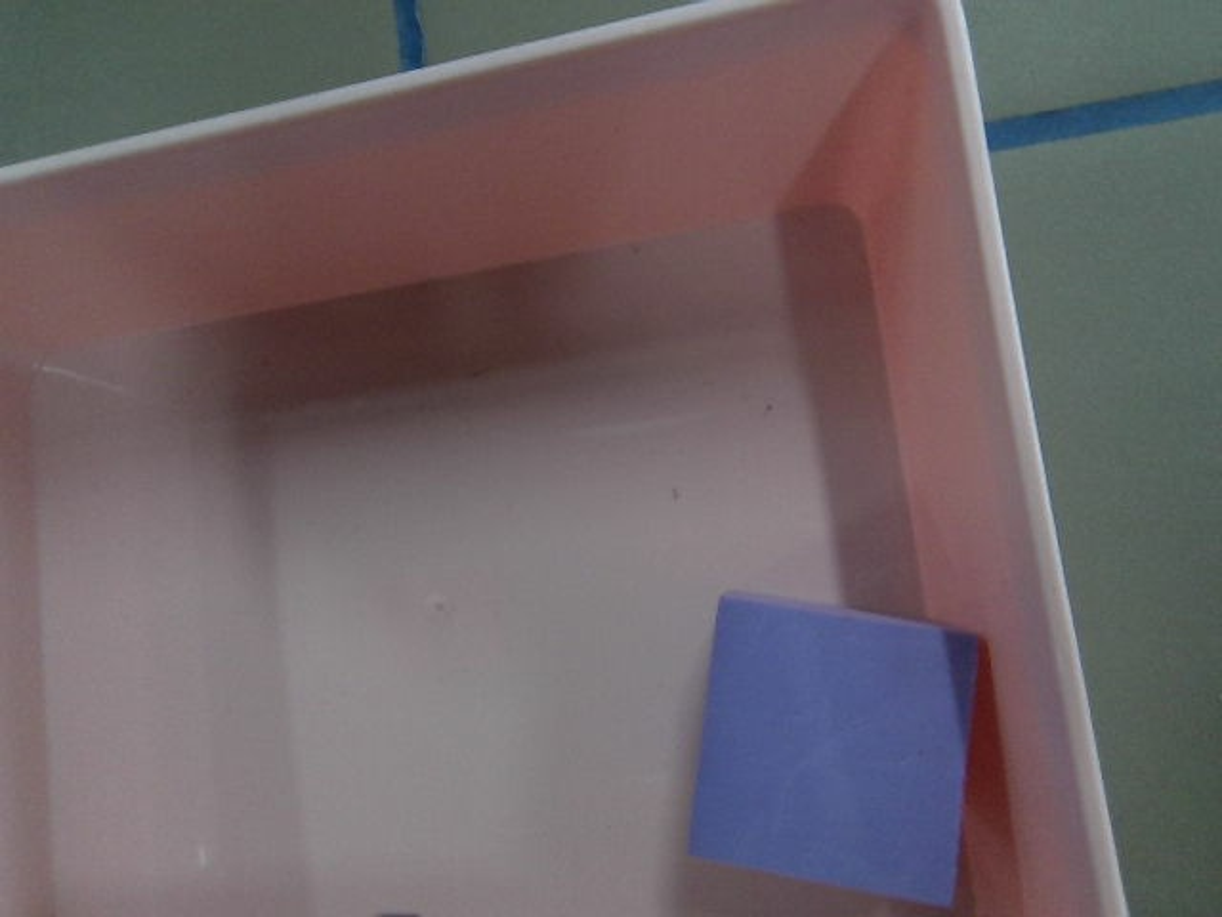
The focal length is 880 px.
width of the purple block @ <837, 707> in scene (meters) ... 0.059
